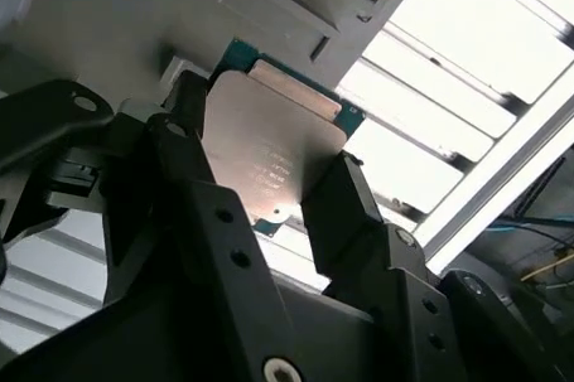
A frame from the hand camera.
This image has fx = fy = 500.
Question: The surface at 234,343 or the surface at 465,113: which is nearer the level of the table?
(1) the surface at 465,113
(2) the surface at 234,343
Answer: 1

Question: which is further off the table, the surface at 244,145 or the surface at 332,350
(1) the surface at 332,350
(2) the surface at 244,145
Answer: 1

